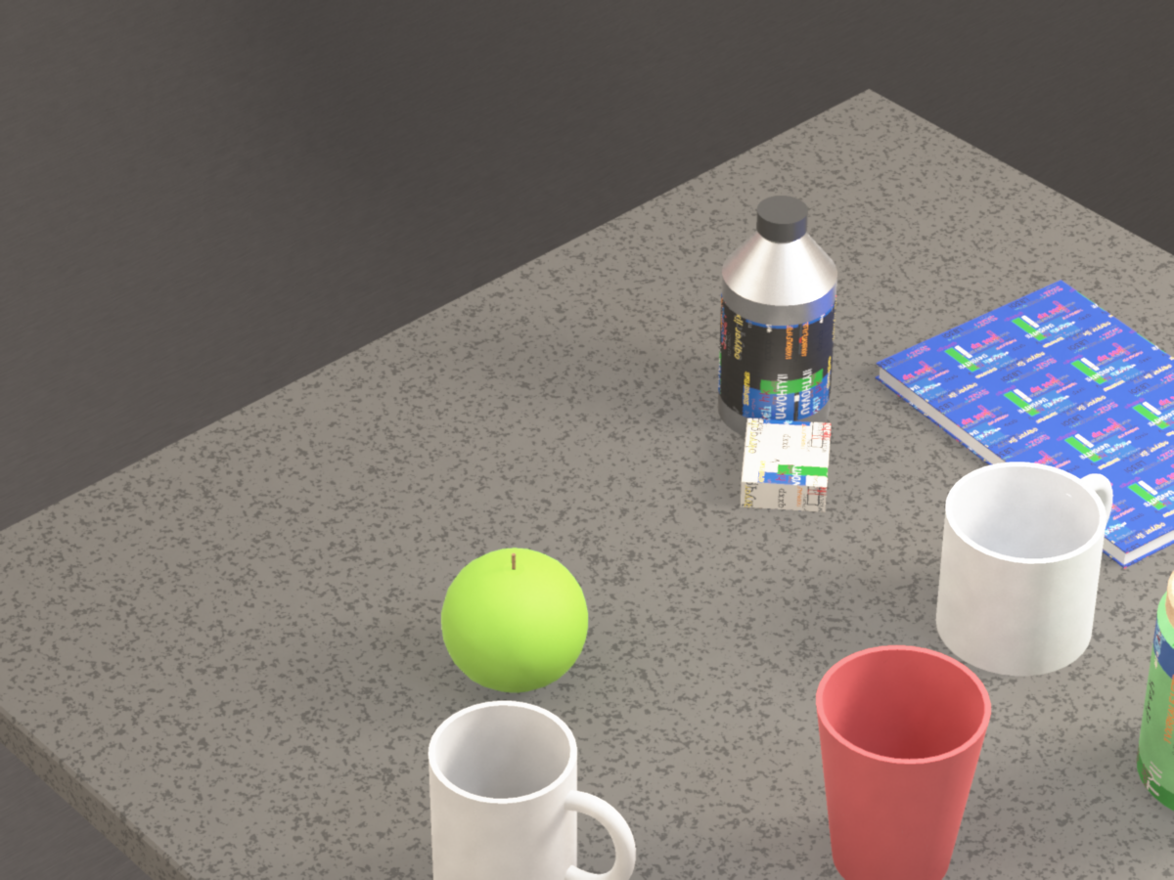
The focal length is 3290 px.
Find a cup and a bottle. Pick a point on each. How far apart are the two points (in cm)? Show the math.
Cup: at (891, 795), depth: about 163.4 cm
Bottle: at (777, 322), depth: about 193.7 cm
Gap in the image plane: about 24.9 cm
Depth gap = 193.7 - 163.4 = 30.3 cm
Distance = sqrt(gap in the image plane^2 + depth gap^2) = sqrt(24.9^2 + 30.3^2) = 39.2 cm
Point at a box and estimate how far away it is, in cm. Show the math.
Location: (786, 465)
Opposite edges: (743, 462), (826, 467)
Size in pixels = sqrt((826 - 743)^2 + (467 - 462)^2) = 83 px
Real size: about 4.9 cm
Distance = focal length * real size / size in pixels = 3290 * 4.9 / 83 = 194.2 cm
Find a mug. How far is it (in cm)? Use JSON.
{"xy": [519, 826], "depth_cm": 162.5}
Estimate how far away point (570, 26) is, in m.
3.99
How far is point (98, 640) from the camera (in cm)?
184.8
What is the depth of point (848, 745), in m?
1.63
